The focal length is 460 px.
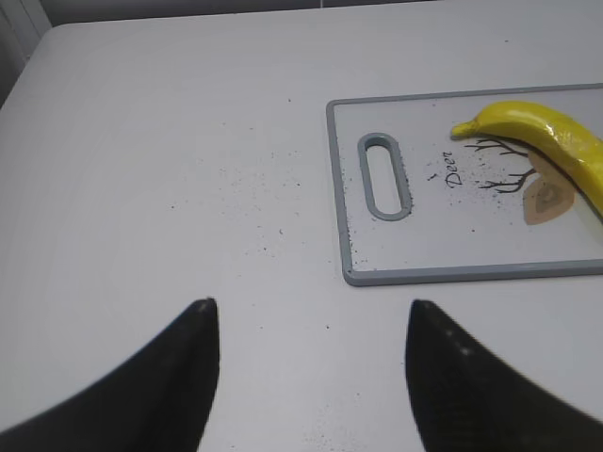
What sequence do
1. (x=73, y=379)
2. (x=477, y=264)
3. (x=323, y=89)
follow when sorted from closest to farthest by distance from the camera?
(x=73, y=379) → (x=477, y=264) → (x=323, y=89)

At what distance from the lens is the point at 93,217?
16.84 inches

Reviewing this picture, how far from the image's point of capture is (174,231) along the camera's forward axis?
0.41m

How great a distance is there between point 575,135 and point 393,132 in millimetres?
161

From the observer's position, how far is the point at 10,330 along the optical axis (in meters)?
0.36

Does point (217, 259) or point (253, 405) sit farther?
point (217, 259)

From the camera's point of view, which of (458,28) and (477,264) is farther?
(458,28)

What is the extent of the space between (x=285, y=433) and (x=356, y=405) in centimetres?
5.1

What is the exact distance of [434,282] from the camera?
37.1 centimetres

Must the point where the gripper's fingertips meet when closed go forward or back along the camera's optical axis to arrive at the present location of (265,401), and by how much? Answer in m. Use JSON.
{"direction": "forward", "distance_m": 0.200}

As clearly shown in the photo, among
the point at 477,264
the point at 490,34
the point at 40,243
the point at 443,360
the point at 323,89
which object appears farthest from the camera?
the point at 490,34

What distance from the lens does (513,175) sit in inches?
16.86

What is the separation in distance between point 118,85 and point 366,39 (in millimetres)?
308

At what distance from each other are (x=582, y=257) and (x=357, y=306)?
186 mm

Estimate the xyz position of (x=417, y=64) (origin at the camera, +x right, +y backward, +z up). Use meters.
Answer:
(0.134, -0.548, 0.174)

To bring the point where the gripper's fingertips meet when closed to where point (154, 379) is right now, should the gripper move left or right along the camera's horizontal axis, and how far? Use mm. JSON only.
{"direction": "left", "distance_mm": 31}

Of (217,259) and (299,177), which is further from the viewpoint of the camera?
(299,177)

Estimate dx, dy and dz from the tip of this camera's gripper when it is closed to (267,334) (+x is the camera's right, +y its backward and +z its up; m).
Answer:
(-0.030, -0.230, -0.060)

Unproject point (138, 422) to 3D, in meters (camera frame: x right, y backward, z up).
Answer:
(-0.030, -0.084, -0.038)

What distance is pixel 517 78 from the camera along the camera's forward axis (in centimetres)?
52.3

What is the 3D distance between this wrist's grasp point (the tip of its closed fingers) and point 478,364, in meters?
0.04

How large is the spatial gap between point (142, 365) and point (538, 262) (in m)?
0.36

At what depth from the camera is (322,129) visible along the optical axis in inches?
19.15

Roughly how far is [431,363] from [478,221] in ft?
1.00

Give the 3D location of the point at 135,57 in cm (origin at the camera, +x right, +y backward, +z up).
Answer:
(-21.2, -58.3, 19.3)

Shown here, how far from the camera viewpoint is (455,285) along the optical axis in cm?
36.8

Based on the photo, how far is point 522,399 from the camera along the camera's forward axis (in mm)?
75
